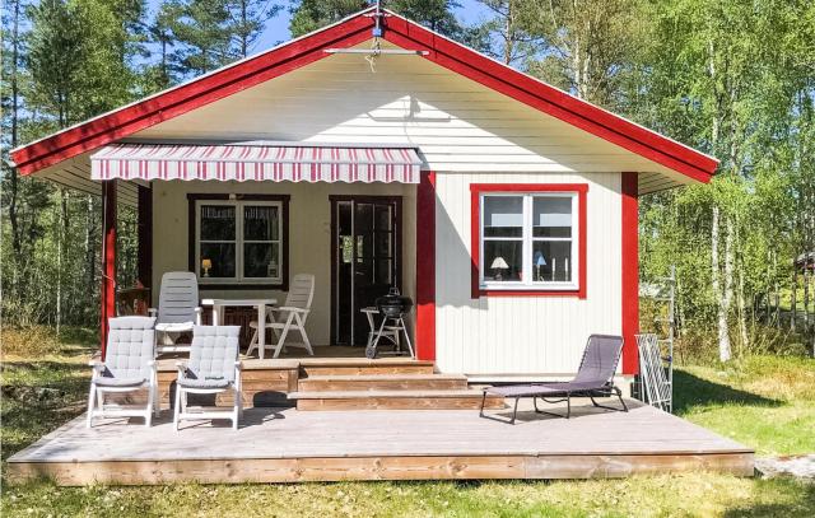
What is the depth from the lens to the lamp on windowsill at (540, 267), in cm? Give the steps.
Opposite edges: (540, 250), (540, 281)
Physical size parallel to the image plane ~ 39.5 cm
Size in the image = 281 - 250 = 31 px
Focal length ~ 740 px
Depth = focal length * physical size / size in the image = 740 * 39.5 / 31 = 942.9 cm
